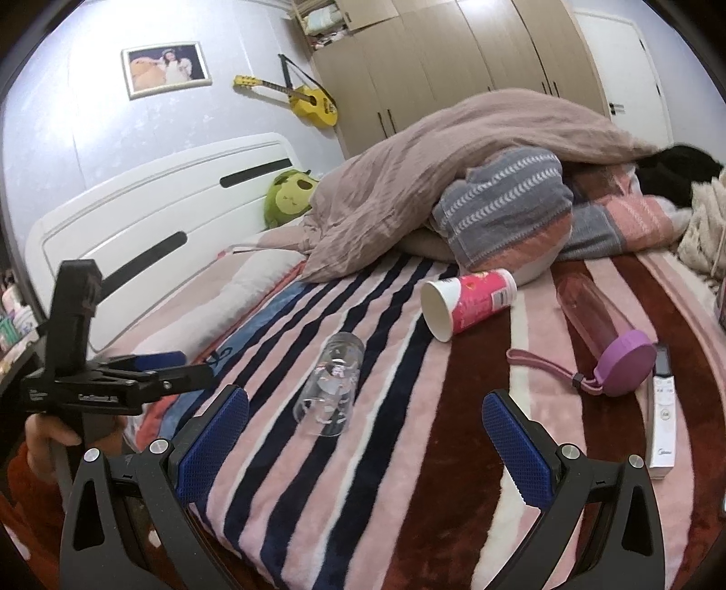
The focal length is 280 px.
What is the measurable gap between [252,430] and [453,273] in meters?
0.442

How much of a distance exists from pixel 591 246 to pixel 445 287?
1.131 feet

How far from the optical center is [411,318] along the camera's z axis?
43.7 centimetres

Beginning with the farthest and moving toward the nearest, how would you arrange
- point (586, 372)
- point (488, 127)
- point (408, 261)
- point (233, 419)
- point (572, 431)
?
point (408, 261), point (488, 127), point (586, 372), point (572, 431), point (233, 419)

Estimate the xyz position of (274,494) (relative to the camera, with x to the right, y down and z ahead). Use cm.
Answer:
(-9.4, 19.9, 24.2)

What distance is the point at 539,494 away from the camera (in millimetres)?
57

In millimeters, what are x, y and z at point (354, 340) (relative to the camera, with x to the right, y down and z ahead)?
(-10, 45, 405)

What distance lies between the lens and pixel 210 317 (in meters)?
0.550

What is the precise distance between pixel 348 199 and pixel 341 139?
5.386 feet

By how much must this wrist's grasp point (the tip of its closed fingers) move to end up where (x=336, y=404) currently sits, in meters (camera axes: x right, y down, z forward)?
(-0.031, 0.077, 0.192)

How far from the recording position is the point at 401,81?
153.2cm

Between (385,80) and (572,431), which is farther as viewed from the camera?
(385,80)

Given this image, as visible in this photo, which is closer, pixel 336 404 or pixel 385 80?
pixel 336 404

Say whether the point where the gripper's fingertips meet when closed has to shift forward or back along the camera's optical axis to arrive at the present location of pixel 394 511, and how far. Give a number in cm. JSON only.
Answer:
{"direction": "forward", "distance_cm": 6.4}

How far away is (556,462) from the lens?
0.058 m

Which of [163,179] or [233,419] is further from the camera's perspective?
[163,179]

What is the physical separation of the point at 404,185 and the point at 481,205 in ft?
0.686

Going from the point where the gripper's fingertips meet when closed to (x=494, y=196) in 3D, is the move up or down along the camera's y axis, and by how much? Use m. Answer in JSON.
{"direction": "up", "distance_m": 0.213}

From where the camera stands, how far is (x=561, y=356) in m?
0.255

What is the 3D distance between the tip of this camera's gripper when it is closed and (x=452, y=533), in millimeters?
159

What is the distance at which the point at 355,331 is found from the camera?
459 millimetres

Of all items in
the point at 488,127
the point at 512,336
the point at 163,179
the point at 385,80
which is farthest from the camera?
the point at 385,80

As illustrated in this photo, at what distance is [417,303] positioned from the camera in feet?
1.536

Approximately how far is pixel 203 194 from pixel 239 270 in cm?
51.9

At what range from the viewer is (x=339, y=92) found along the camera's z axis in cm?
174.5

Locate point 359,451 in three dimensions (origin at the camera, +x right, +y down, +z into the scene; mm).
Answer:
(-2, 147, 264)

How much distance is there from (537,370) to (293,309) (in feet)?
1.636
